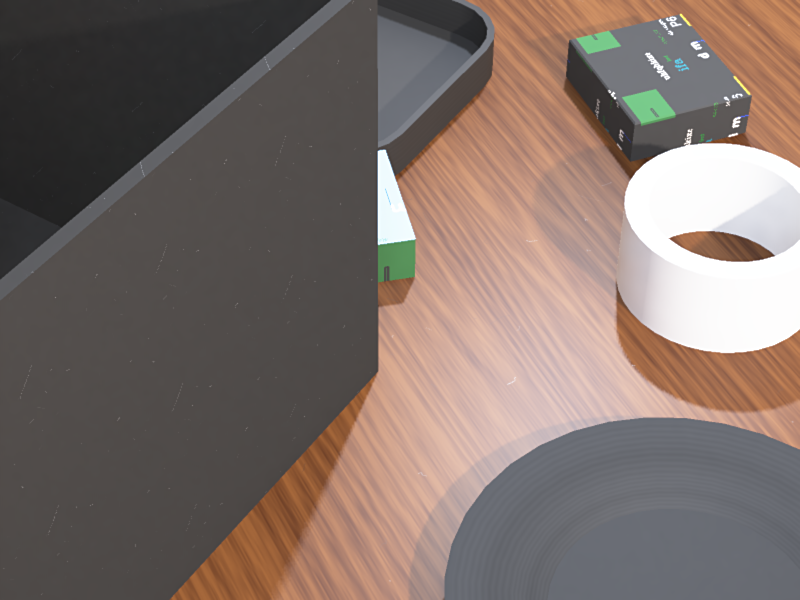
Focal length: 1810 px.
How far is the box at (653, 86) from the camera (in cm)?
97.4
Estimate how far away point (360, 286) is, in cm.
80.1
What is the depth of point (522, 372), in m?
0.856
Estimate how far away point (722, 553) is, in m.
0.774
